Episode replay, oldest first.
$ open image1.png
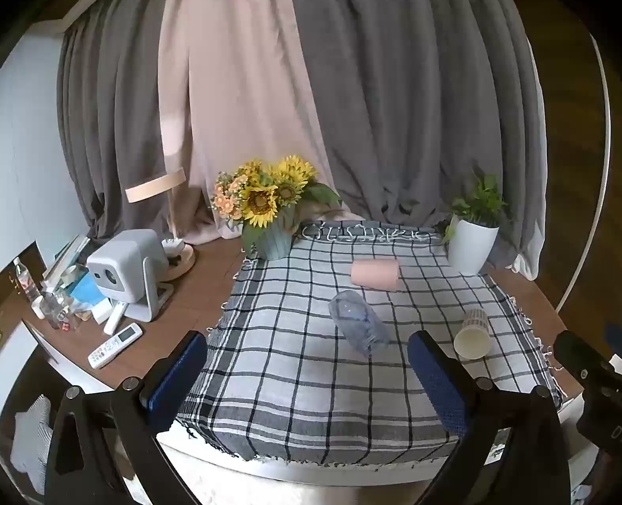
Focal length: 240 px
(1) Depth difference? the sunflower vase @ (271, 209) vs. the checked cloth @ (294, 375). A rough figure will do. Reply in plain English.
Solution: From the viewpoint, the sunflower vase @ (271, 209) is farther than the checked cloth @ (294, 375) by approximately 0.15 metres.
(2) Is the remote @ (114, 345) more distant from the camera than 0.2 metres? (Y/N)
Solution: Y
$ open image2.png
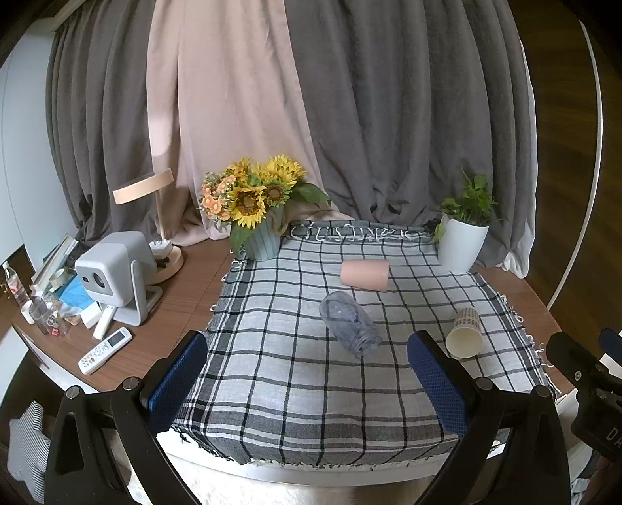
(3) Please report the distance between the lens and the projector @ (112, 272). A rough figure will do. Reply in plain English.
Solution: The depth of the projector @ (112, 272) is 0.36 metres.
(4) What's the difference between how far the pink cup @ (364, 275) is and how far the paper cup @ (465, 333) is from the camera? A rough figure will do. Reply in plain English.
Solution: Subtracting the depth of the paper cup @ (465, 333) from that of the pink cup @ (364, 275) gives 0.17 metres.
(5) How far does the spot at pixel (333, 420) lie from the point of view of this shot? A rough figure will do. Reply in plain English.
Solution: The scene depth at the spot at pixel (333, 420) is 0.29 metres.
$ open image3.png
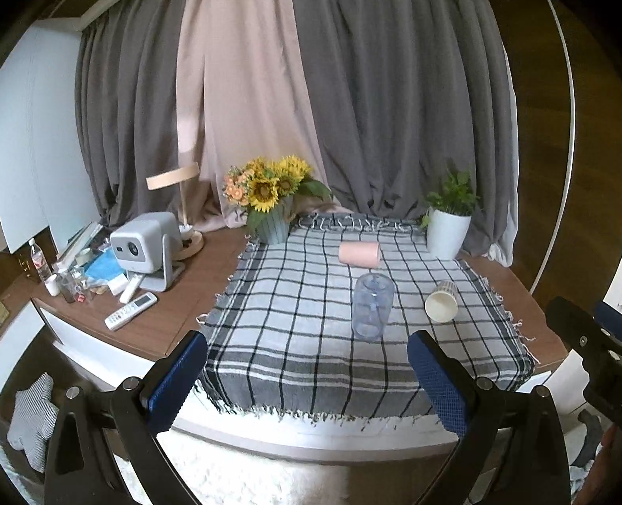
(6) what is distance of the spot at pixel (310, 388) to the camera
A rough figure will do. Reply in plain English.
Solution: From the lens, the spot at pixel (310, 388) is about 0.36 metres away.
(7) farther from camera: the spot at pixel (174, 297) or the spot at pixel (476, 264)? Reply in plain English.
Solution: Given the spot at pixel (174, 297) and the spot at pixel (476, 264), the farther one from the lens is the spot at pixel (476, 264).
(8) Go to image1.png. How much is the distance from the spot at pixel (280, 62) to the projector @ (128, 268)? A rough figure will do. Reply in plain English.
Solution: The real-world distance between the spot at pixel (280, 62) and the projector @ (128, 268) is approximately 0.62 metres.
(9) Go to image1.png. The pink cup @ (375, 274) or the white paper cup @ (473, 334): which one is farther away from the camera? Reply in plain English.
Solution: Between the pink cup @ (375, 274) and the white paper cup @ (473, 334), the greater distance from the camera belongs to the pink cup.
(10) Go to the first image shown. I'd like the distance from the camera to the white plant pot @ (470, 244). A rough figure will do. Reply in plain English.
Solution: The white plant pot @ (470, 244) has a depth from the camera of 0.53 metres.
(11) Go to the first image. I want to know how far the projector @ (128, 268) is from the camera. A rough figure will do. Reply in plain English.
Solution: The camera sees the projector @ (128, 268) at a depth of 0.40 metres.
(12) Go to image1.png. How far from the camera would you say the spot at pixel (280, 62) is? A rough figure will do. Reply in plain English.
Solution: The spot at pixel (280, 62) sits 0.50 metres from the camera.
